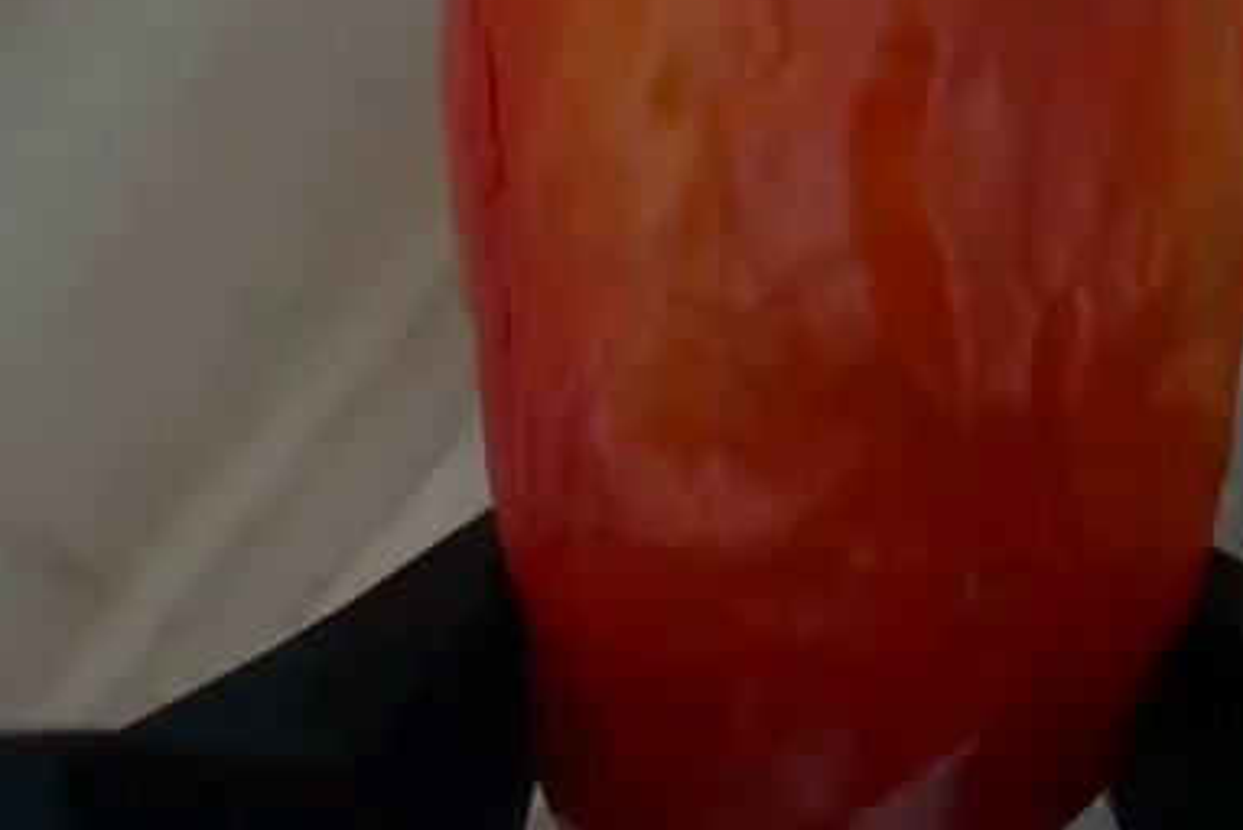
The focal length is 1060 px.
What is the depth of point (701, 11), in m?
0.061
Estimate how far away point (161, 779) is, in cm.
4.0
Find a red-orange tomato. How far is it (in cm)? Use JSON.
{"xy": [860, 170], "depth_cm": 6.1}
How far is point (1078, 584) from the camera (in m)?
0.069
